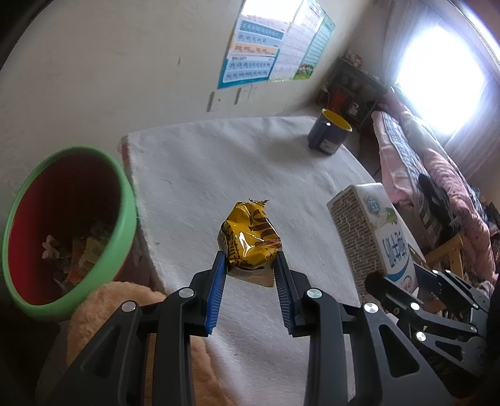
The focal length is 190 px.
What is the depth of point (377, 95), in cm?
165.0
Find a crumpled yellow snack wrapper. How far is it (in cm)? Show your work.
Location: (250, 240)
Edge pixels: (219, 233), (282, 247)
Size in the image = sqrt((282 - 219)**2 + (247 - 233)**2) = 65 px
True size ~ 4.4 cm
Distance from the camera = focal length * true size / size in the image = 190 * 4.4 / 65 = 12.9 cm
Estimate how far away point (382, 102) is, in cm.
153.5
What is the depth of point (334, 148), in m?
0.411
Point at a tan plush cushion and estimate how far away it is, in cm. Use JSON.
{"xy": [100, 313], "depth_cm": 8.4}
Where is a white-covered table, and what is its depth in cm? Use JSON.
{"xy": [203, 162], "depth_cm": 28.8}
